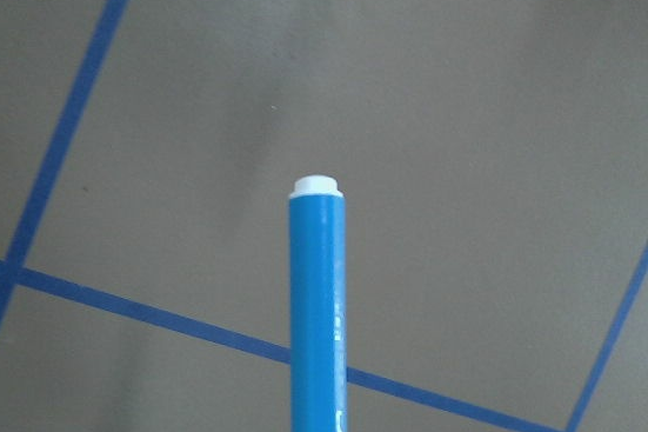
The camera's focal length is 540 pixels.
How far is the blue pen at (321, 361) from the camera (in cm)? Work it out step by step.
Physical span ~ 1.4 cm
Edge pixels: (292, 361), (345, 361)
Span in pixels = 345 - 292 = 53 px
Distance from the camera = focal length * physical span / span in pixels = 540 * 1.4 / 53 = 14.3 cm
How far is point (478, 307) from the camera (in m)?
0.369
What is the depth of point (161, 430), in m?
0.340
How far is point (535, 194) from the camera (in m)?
0.360
